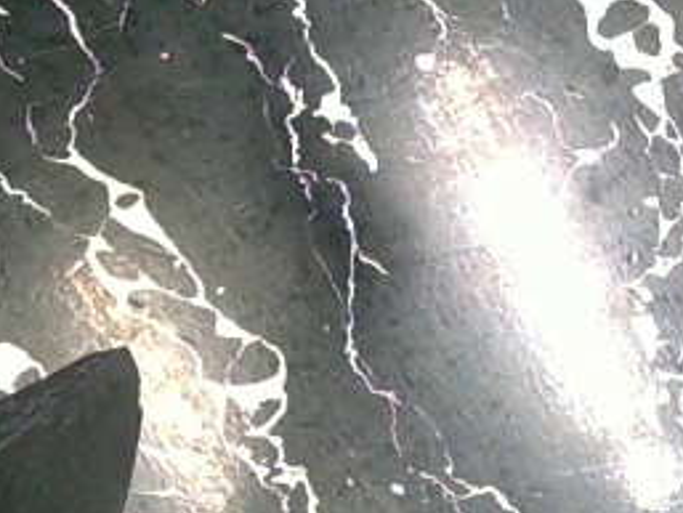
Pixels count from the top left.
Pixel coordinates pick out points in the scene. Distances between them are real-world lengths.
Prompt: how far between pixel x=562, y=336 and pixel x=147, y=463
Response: ~13.4 centimeters

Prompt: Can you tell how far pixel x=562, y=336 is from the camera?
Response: ~32.3 centimeters

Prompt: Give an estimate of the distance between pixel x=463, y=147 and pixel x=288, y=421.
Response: ~10.0 centimeters

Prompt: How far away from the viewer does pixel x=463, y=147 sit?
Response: ~31.4 centimeters

